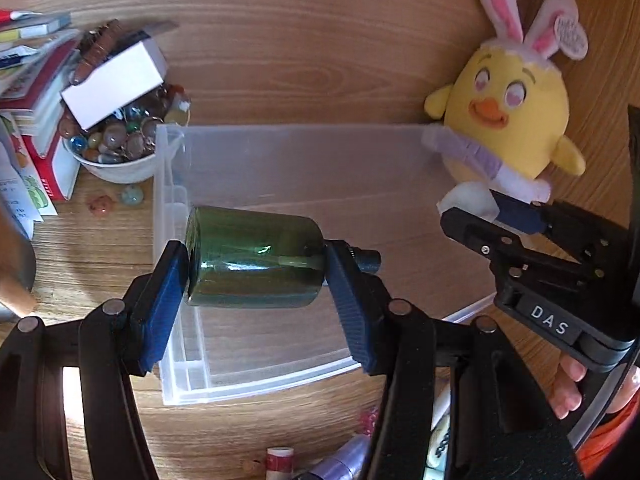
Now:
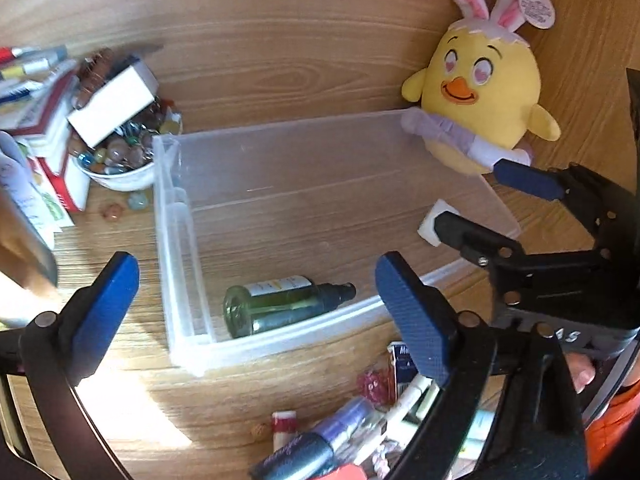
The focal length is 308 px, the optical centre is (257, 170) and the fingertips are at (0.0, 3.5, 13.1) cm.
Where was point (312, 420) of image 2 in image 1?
[309, 457]
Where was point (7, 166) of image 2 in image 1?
out of view
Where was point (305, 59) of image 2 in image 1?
[330, 58]
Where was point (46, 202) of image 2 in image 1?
[28, 187]
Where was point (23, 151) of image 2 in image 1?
[7, 126]
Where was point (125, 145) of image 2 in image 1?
[124, 131]
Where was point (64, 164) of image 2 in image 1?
[52, 146]
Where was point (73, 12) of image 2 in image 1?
out of view
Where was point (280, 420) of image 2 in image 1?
[276, 458]
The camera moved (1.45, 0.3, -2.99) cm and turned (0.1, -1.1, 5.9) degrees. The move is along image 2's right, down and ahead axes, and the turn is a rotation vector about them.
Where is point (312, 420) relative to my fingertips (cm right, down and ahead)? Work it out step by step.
Same point in image 1: (309, 457)
Lens distortion: too large to triangulate
Depth by eye ≈ 15.0 cm
Right of the camera ≈ 3.6 cm
Down from the camera ≈ 16.4 cm
From the fingertips = (right, down, depth) - fingertips = (3.6, 16.4, 15.0) - (0.0, 3.5, 13.1) = (3.6, 12.9, 1.9) cm
If I closed now, would that point be between the fingertips? no
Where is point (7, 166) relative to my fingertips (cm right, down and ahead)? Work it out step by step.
Same point in image 1: out of view, so can't triangulate
Depth by eye ≈ 16.8 cm
Right of the camera ≈ -18.0 cm
Down from the camera ≈ -0.3 cm
From the fingertips = (right, down, depth) - fingertips = (-18.0, -0.3, 16.8) - (0.0, 3.5, 13.1) = (-18.0, -3.8, 3.7) cm
If I closed now, would that point be between the fingertips? no
